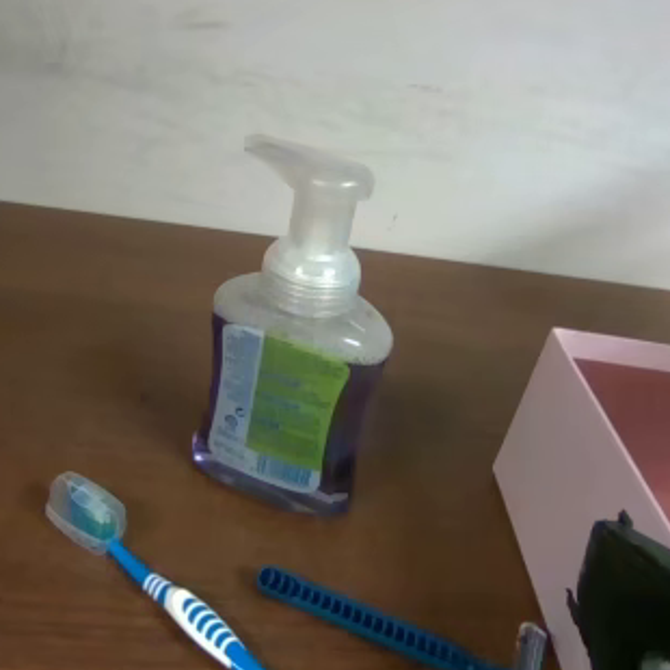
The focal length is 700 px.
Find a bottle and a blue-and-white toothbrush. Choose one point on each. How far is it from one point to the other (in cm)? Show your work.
Bottle: at (303, 338), depth ≈ 29.1 cm
Blue-and-white toothbrush: at (87, 517), depth ≈ 29.9 cm
Offset across the image ≈ 11.9 cm
Depth offset = 29.9 − 29.1 = 0.8 cm
Total distance = √(offset across the image² + depth offset²) = √(11.9² + 0.8²) = 11.9 cm
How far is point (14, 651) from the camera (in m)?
0.259
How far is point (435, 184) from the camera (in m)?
0.607
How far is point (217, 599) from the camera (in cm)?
29.2
